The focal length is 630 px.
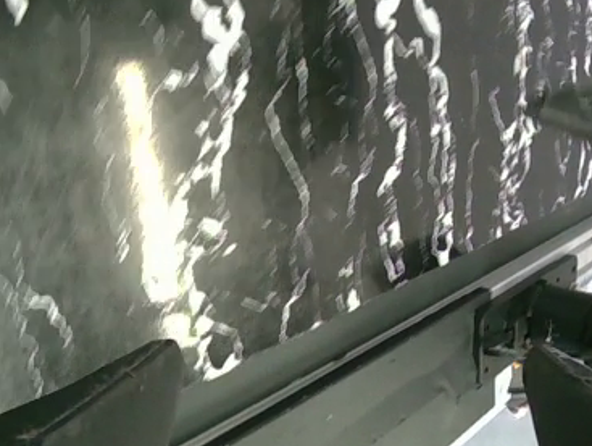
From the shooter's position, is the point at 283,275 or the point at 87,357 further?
the point at 283,275

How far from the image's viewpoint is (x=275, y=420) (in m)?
0.36

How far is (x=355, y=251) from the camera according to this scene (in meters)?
0.40

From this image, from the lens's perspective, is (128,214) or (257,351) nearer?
(128,214)

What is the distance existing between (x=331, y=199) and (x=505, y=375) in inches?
11.94

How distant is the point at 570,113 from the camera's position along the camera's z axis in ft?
1.02

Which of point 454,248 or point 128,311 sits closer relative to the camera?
point 128,311

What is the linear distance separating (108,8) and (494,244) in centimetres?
37.8

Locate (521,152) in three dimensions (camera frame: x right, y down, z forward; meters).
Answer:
(0.197, -0.061, 0.537)

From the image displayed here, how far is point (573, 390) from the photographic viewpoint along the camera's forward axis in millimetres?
112

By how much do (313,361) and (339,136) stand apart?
137mm

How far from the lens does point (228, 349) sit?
1.092 feet

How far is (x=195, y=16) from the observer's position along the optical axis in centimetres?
29.6

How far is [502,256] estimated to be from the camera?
549mm

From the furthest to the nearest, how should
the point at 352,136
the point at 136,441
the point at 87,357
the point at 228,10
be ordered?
the point at 352,136 → the point at 228,10 → the point at 87,357 → the point at 136,441

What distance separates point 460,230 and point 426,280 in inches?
1.99

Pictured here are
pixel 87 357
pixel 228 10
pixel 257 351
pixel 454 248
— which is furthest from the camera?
pixel 454 248

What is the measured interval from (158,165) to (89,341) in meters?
0.08

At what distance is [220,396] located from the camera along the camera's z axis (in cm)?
33.4

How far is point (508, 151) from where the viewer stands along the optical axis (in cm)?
52.0

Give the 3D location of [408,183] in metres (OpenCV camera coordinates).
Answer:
(0.077, -0.026, 0.425)

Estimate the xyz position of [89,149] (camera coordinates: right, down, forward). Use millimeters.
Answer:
(-83, -29, 269)
